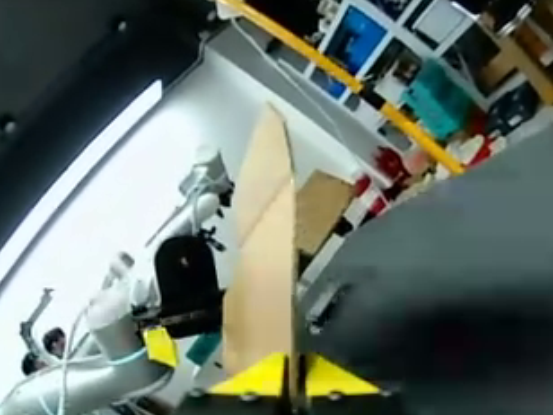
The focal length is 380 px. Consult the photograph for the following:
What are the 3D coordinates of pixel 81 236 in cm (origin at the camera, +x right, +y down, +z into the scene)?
(-174.0, 25.4, 303.5)

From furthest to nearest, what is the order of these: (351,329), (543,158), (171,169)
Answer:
(171,169) → (351,329) → (543,158)

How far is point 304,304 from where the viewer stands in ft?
2.454

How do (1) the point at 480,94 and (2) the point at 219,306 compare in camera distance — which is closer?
(2) the point at 219,306

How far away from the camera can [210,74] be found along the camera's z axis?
3746 millimetres

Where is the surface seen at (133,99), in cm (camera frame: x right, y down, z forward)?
(-125.5, -94.2, 303.9)

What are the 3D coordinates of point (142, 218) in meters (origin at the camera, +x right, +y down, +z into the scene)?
(-1.189, 0.095, 3.200)

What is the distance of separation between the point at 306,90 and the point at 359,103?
562 millimetres

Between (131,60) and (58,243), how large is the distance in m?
1.912

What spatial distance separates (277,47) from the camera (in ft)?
11.961

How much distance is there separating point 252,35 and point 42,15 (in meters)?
2.155

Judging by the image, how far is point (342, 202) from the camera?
4.714ft

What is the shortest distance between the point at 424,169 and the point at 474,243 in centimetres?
274.3

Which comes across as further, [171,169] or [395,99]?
[171,169]

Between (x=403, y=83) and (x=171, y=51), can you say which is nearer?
(x=403, y=83)

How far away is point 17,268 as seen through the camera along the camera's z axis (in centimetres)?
279.8

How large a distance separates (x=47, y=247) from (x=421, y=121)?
11.184ft

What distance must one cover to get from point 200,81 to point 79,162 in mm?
1519

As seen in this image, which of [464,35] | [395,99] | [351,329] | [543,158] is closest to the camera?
[543,158]

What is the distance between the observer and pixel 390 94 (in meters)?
2.812

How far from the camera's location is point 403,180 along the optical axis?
11.225 ft

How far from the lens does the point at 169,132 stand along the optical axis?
11.437ft

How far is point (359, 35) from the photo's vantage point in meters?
2.790
